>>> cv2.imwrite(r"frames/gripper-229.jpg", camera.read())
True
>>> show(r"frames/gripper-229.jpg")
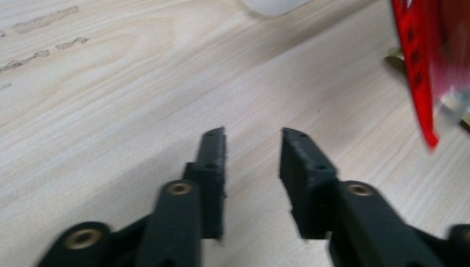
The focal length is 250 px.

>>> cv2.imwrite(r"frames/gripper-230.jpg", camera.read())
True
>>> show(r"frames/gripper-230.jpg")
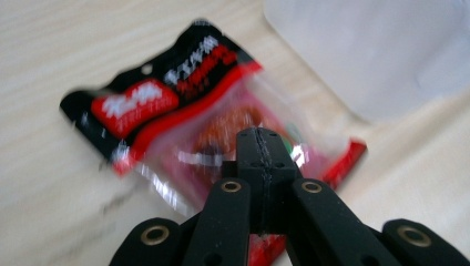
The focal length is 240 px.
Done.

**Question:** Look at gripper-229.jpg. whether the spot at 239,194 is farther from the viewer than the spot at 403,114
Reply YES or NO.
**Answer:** NO

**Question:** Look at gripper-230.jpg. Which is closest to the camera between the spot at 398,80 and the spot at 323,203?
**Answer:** The spot at 323,203

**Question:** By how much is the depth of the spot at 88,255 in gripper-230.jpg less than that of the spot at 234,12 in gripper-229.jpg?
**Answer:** 6.9 centimeters

